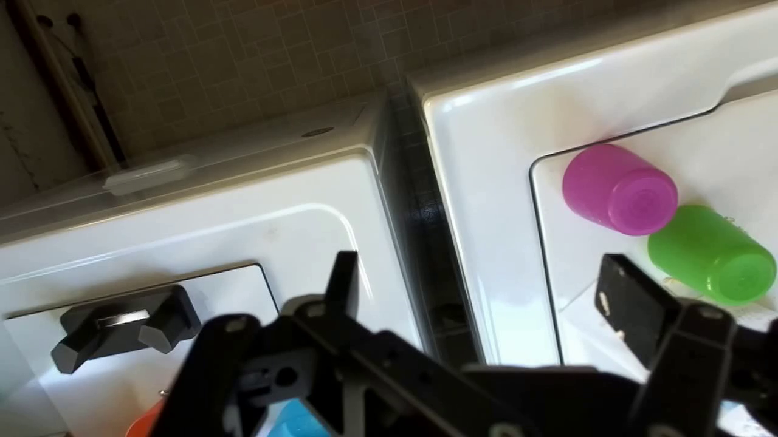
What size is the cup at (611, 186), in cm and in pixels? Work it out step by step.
Actual span ≈ 10.0 cm
Opposite edges: (568, 165), (671, 216)
Span in the image = √((671 − 568)² + (216 − 165)²) = 115 px
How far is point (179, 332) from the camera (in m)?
0.46
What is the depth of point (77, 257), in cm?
47.5
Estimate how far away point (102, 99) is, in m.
1.36
